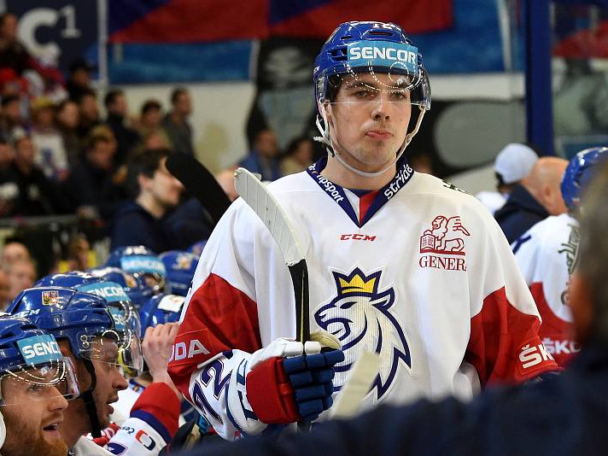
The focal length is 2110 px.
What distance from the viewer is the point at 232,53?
20361mm

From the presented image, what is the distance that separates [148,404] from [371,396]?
1620 millimetres

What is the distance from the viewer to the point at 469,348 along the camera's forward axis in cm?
474

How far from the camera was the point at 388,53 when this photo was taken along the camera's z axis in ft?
16.2

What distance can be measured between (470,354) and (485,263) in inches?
8.4

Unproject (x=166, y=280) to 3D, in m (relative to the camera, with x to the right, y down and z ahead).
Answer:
(-0.56, 0.21, 8.58)

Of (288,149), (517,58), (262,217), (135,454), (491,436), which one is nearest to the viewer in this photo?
(491,436)

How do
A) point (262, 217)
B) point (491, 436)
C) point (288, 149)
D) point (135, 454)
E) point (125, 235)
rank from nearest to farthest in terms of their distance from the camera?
1. point (491, 436)
2. point (262, 217)
3. point (135, 454)
4. point (125, 235)
5. point (288, 149)

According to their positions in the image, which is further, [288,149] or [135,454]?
[288,149]

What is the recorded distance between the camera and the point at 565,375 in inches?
87.3

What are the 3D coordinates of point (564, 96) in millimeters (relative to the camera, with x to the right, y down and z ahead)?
(1600, -812, 12975)

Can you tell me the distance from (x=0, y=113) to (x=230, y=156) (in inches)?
140

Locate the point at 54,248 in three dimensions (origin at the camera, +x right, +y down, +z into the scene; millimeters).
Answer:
(-1685, 135, 14231)

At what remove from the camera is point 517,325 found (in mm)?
4739

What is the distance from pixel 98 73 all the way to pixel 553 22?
27.1 ft

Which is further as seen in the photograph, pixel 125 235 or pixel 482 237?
pixel 125 235

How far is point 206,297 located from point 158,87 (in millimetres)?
15774

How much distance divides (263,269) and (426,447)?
249 centimetres

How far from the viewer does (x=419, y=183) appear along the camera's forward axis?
4.95m

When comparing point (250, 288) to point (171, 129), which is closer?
point (250, 288)

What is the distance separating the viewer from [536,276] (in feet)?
27.5

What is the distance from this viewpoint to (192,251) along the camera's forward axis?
9.72m

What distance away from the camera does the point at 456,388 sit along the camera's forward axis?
4.63 m
